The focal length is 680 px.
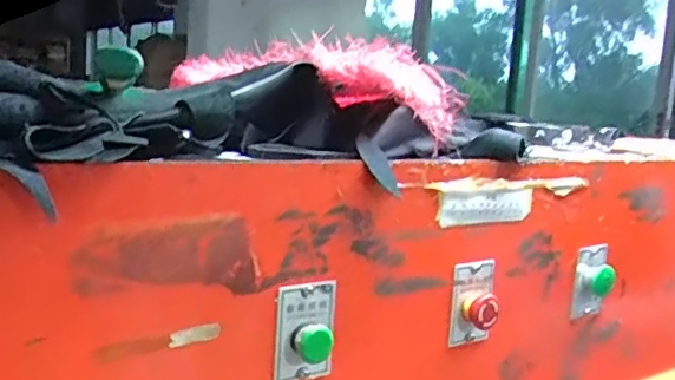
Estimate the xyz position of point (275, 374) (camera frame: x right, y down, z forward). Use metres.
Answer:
(-0.055, 0.163, 0.597)

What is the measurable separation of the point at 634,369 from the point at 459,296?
3.112ft

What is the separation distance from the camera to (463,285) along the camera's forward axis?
71.5cm

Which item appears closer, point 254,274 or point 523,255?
point 254,274

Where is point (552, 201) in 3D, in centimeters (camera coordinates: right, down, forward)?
(24.2, 1.3, 76.1)

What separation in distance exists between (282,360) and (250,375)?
0.033 m

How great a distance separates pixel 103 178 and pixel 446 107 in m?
0.317

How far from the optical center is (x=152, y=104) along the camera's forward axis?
2.008 ft

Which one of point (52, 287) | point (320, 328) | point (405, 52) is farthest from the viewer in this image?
point (405, 52)

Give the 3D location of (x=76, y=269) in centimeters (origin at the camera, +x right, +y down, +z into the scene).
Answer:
(-18.3, 5.6, 47.5)

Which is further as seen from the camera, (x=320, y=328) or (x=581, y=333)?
(x=581, y=333)

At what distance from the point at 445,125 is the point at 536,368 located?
1.239 ft

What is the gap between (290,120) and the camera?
2.185ft

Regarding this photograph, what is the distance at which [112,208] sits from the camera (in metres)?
0.489

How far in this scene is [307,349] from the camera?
0.583 m

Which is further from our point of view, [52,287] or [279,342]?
[279,342]

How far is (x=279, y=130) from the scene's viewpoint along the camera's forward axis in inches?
26.33

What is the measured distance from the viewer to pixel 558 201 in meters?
0.765

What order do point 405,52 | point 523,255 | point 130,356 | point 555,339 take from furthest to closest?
point 555,339 > point 523,255 > point 405,52 > point 130,356

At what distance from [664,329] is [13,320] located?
116.2 cm

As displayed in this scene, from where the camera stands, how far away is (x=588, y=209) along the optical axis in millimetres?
796

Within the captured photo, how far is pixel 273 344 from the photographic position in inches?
23.24

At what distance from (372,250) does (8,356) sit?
12.49 inches
